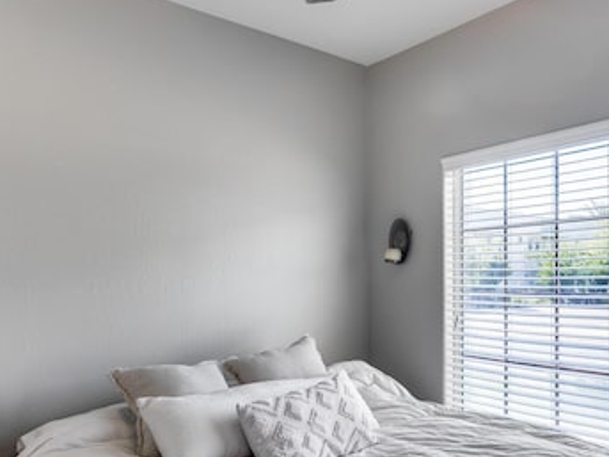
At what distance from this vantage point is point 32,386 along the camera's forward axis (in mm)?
2382

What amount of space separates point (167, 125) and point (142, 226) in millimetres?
534

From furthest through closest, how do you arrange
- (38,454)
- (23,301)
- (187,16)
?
(187,16), (23,301), (38,454)

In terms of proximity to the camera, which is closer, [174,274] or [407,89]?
[174,274]

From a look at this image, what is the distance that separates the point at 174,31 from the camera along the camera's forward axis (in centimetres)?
294

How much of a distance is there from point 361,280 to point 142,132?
1.61m

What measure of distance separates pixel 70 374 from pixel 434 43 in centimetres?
263

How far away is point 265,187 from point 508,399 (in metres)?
1.78

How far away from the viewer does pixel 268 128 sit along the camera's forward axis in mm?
3235

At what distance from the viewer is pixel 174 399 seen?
2048mm

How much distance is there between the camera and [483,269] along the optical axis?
9.75 ft

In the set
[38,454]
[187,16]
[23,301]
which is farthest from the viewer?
[187,16]

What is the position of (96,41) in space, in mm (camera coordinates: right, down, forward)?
(-952, -848, 2705)

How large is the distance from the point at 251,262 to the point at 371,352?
108 centimetres

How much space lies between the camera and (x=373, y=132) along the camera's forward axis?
3.65 meters

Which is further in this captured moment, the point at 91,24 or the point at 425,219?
the point at 425,219

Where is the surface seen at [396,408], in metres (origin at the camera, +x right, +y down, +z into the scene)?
(0.46, 0.89, 2.58)

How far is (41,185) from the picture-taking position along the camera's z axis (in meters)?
2.49

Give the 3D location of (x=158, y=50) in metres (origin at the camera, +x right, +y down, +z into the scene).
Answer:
(-0.71, -0.87, 2.88)

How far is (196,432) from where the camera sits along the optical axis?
194 centimetres

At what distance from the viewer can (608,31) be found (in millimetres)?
2440

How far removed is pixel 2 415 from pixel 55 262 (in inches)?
26.8

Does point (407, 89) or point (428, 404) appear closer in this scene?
point (428, 404)
